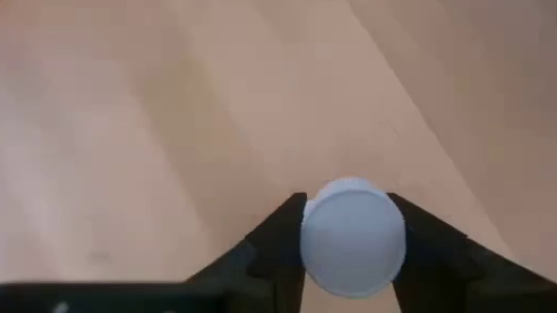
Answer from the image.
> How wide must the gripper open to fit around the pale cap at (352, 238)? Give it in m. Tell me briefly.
Best guess: 0.025m.
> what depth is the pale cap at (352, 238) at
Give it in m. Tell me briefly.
0.080m or so.
